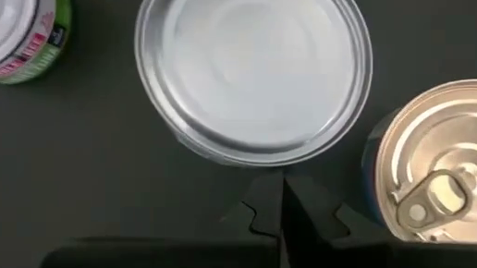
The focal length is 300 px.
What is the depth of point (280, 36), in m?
0.11
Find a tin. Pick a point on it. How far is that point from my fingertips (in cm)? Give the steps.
Where the fingertips would meet: at (280, 175), depth: about 10.9 cm
Tin: at (254, 54), depth: about 11.1 cm
Ahead = object depth - fingertip depth = 11.1 - 10.9 = 0.2 cm
Right of the fingertips: about -0.9 cm
Down from the fingertips: about -4.4 cm
Distance = sqrt(ahead^2 + right^2 + down^2) = sqrt(0.2^2 + (-0.9)^2 + (-4.4)^2) = 4.5 cm
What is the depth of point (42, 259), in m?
0.19
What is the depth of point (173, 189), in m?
0.18
